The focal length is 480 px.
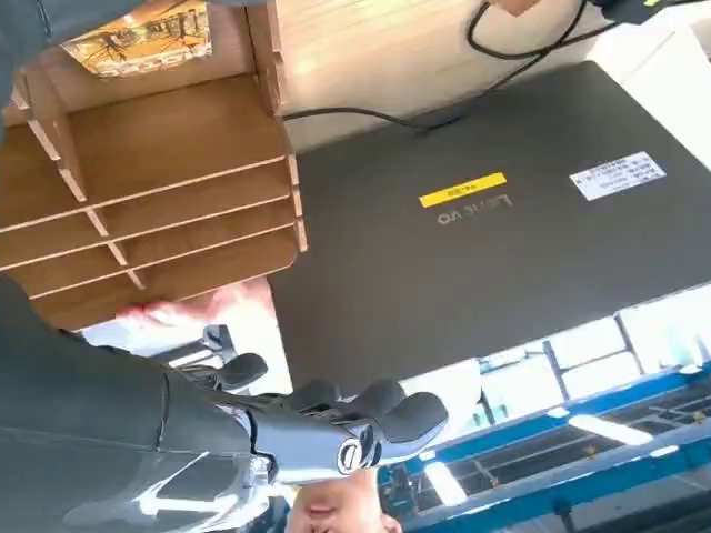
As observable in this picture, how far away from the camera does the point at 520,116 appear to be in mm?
475

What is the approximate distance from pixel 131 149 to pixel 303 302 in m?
0.192

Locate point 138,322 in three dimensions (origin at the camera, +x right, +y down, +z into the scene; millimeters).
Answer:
(-146, 38, 312)

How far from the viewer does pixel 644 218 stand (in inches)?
15.61

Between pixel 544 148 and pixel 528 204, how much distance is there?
0.223ft

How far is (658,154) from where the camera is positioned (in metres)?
0.427

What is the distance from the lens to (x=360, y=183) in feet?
1.494

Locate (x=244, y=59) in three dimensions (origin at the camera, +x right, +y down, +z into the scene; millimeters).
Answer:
(-59, -111, 254)

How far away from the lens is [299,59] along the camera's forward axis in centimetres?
35.3

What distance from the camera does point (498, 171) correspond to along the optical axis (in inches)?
17.42

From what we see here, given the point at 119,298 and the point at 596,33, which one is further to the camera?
the point at 596,33

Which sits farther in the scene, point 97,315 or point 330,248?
point 330,248

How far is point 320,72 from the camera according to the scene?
37.9 cm

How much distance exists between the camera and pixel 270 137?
253mm

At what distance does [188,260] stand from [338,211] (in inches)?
6.41

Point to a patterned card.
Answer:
(140, 40)

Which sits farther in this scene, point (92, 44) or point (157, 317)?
point (157, 317)

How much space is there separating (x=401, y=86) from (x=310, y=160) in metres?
0.111
